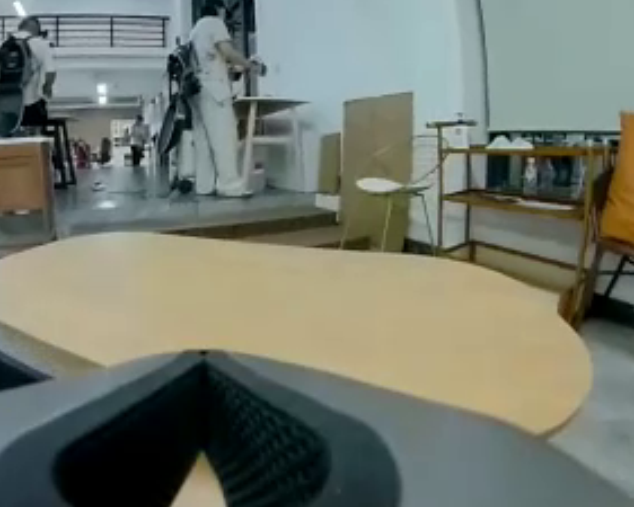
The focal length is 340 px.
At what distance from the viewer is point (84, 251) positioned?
65.7 centimetres

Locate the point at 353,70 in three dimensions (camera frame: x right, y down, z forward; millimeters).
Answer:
(322, -1291, 2320)

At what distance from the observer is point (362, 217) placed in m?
2.415

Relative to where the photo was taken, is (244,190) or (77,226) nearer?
(77,226)

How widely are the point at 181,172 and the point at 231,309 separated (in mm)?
2439

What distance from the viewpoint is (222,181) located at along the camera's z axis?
2421 millimetres

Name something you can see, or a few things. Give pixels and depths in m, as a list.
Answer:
- tabletop [310, 321]: 0.488 m

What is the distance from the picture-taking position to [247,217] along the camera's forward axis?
2.210 metres

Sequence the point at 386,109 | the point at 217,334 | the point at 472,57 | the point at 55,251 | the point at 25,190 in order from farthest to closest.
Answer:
the point at 386,109, the point at 472,57, the point at 25,190, the point at 55,251, the point at 217,334

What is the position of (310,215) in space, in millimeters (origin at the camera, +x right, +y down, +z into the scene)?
(-43, -267, 2458)

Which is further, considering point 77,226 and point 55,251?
point 77,226

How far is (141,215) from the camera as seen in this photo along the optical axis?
6.491 ft

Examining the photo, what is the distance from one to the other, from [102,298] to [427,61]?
2063 mm

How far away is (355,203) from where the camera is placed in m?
2.466

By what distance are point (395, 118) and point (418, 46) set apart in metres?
0.460

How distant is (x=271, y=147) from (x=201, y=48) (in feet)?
3.541

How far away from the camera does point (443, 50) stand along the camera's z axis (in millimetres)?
1751

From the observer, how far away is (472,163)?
74.53 inches
